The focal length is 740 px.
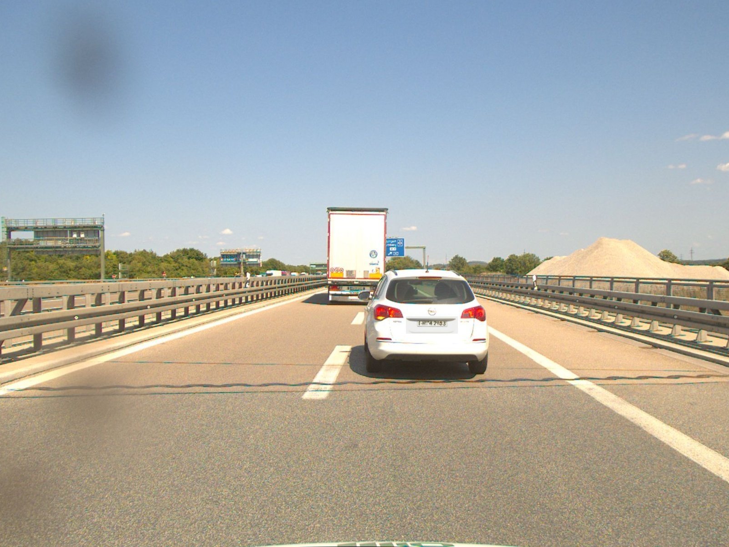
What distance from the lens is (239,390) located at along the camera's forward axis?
9.15 meters

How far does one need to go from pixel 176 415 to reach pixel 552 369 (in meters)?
6.05

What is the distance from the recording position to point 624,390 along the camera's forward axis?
9.28m

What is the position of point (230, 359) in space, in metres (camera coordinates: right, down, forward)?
(-2.26, 1.39, 12.39)

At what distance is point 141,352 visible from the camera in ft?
43.2

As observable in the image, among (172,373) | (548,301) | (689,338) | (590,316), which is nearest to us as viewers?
(172,373)

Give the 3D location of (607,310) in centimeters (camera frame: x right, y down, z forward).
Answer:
(708, 104, 2152)

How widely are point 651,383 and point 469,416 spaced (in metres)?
3.67

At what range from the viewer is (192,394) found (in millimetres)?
8815

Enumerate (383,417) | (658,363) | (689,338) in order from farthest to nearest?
1. (689,338)
2. (658,363)
3. (383,417)

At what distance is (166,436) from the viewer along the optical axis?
21.9ft

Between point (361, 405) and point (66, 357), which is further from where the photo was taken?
point (66, 357)

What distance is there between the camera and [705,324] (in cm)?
1439

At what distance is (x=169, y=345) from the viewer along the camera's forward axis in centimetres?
1426

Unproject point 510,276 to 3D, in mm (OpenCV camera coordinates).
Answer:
(8620, 206, 43731)

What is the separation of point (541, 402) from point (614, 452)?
7.47ft

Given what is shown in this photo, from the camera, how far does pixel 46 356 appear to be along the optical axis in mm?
11809

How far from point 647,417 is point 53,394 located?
6.73m

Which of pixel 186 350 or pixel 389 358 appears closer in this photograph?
pixel 389 358

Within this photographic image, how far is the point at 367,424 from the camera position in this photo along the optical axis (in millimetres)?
7228

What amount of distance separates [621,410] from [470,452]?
2.63 m

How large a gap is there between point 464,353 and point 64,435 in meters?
4.84

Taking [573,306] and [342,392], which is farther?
[573,306]
